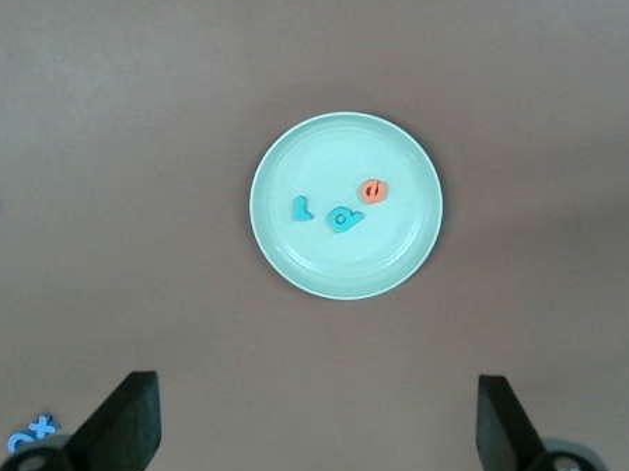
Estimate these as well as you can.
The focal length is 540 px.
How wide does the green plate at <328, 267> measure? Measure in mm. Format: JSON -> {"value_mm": 200}
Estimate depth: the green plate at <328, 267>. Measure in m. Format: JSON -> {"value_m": 0.593}
